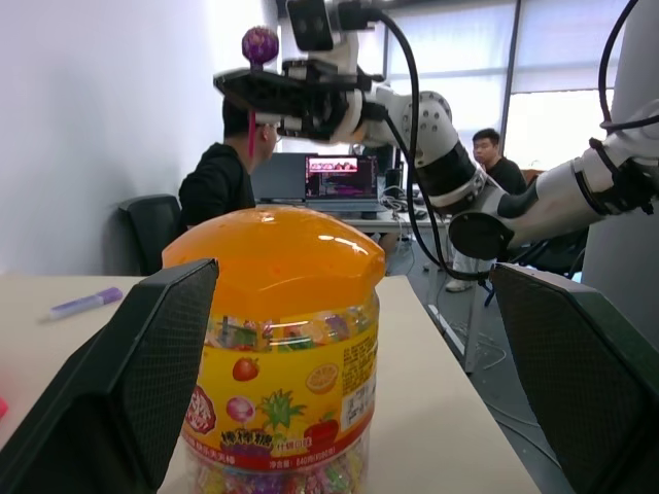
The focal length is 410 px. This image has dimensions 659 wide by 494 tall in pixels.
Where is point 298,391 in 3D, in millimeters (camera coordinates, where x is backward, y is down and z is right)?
(-194, 69, -15)

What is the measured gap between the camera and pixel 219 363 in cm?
19.0

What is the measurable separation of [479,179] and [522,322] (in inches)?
14.91

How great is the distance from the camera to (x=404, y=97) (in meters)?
0.398

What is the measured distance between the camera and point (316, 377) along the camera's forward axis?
0.195 m

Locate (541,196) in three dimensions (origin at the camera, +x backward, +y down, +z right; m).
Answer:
(-0.401, -0.050, 0.210)

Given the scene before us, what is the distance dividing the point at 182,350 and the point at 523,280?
71 mm

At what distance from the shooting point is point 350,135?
38.3 centimetres

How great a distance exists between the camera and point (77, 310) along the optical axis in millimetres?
590

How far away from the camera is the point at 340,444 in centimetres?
21.4

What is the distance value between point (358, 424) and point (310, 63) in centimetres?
27.9

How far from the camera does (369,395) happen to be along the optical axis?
0.740 ft

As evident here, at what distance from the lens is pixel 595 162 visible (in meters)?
0.362

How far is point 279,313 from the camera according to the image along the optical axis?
0.189 meters

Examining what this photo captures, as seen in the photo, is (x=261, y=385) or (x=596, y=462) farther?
(x=261, y=385)

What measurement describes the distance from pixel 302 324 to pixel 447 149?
286mm

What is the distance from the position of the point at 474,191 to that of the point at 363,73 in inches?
6.71

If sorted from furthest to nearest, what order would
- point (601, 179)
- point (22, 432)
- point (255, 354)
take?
point (601, 179)
point (255, 354)
point (22, 432)

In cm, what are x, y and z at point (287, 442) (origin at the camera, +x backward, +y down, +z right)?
(-19.9, 9.6, -2.0)

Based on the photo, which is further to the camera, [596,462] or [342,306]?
[342,306]

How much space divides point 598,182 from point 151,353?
407 millimetres

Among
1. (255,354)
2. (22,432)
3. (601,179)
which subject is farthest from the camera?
(601,179)

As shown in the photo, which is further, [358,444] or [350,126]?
[350,126]
